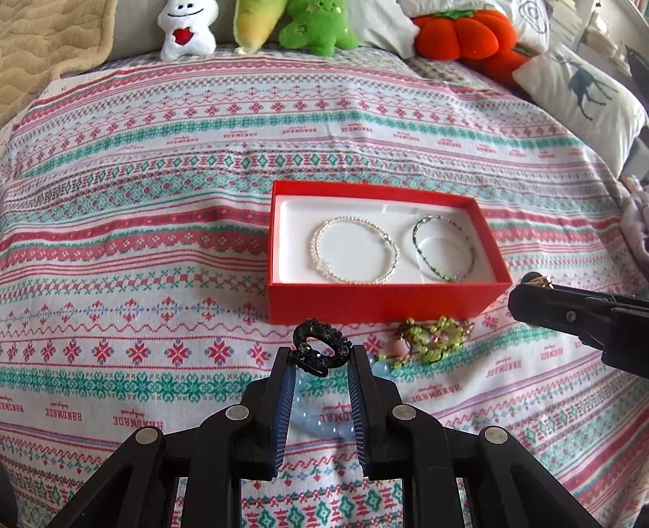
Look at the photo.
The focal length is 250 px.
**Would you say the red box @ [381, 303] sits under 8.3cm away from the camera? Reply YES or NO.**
NO

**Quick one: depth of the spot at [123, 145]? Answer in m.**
approximately 0.295m

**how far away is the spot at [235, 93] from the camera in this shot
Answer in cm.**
approximately 33.6cm

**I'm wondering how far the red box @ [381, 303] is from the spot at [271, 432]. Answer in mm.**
approximately 137mm

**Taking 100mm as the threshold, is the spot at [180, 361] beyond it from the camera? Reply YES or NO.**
YES

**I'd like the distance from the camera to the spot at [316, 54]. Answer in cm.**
approximately 48.8cm

